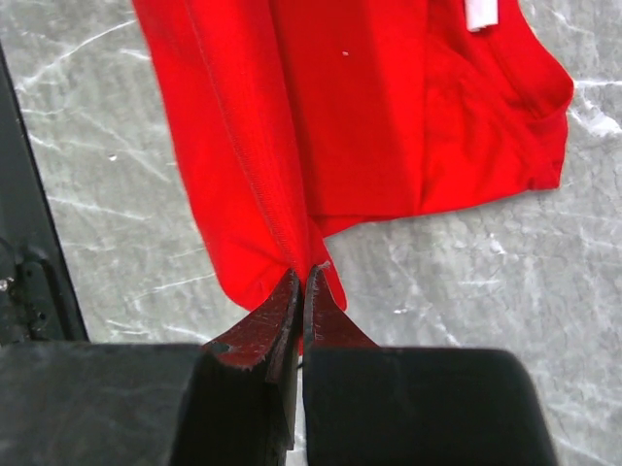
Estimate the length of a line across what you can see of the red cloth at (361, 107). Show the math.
Actual size ~ 26.2 cm
Endpoints: (177, 158), (551, 56)
Size in the image = sqrt((551 - 177)**2 + (158 - 56)**2) = 388 px
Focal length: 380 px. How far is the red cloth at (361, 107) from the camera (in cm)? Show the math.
Depth = focal length * actual size / size in the image = 380 * 26.2 / 388 = 25.7 cm
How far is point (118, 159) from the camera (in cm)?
31.1
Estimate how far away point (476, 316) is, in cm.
28.5
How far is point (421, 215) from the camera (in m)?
0.279
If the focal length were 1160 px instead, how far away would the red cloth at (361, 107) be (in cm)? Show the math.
Depth = focal length * actual size / size in the image = 1160 * 26.2 / 388 = 78.3 cm
